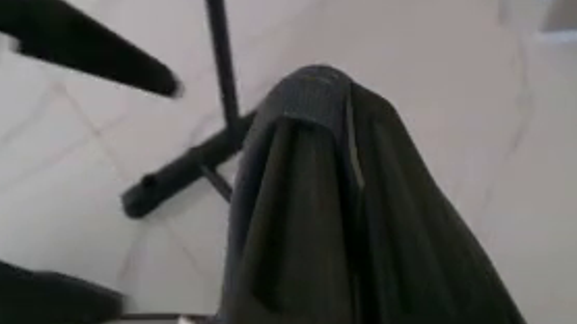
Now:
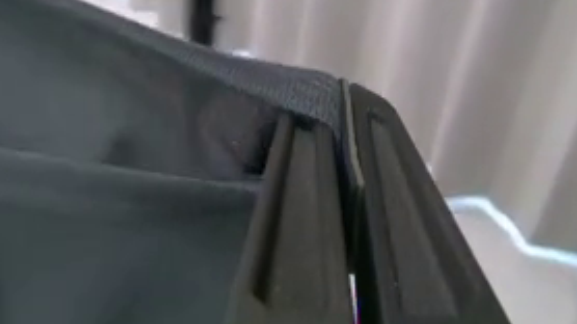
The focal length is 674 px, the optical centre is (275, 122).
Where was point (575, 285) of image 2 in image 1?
out of view
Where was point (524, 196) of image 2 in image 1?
out of view
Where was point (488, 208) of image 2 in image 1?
out of view
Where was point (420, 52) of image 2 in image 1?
out of view
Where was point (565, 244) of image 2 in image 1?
out of view
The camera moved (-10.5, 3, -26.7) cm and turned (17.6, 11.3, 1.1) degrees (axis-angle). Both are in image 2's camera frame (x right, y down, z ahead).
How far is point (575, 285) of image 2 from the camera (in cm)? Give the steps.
Match in image 1: out of view, so can't triangulate
Estimated depth ≈ 134.3 cm
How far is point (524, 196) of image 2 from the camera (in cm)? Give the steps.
Match in image 1: out of view, so can't triangulate
Estimated depth ≈ 139.9 cm
